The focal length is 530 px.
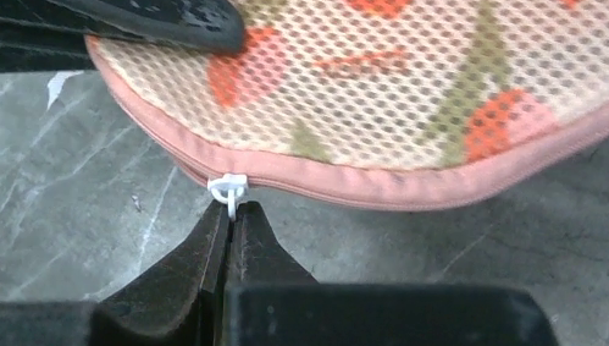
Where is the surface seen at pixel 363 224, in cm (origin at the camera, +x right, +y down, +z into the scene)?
(2.1, 1.9, 19.9)

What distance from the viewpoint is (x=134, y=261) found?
0.745 ft

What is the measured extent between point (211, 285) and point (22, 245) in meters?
0.20

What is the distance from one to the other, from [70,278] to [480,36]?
200mm

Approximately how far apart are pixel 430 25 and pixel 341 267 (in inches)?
3.86

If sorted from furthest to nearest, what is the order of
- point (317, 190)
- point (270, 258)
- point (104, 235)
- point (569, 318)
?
1. point (104, 235)
2. point (569, 318)
3. point (317, 190)
4. point (270, 258)

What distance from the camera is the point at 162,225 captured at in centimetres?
22.4

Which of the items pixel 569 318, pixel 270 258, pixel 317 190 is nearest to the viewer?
pixel 270 258

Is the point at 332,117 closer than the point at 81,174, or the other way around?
the point at 332,117

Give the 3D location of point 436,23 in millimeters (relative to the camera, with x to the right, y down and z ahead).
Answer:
(33, -38, 137)

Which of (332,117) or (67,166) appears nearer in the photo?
(332,117)

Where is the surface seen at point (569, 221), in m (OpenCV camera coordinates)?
(0.085, 0.016, 0.179)

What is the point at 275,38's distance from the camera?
14.2 centimetres

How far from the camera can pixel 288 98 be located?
13.6cm

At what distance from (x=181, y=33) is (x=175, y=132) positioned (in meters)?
0.03

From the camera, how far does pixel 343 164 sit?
0.408 ft

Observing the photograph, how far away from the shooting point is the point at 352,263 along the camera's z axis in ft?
0.65

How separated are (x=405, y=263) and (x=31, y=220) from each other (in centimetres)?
17.6

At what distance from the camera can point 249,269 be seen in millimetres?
90

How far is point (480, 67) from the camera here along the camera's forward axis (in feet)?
0.43

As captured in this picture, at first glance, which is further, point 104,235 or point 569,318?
point 104,235

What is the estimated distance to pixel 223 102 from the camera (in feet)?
0.44

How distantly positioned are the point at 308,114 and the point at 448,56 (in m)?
0.04
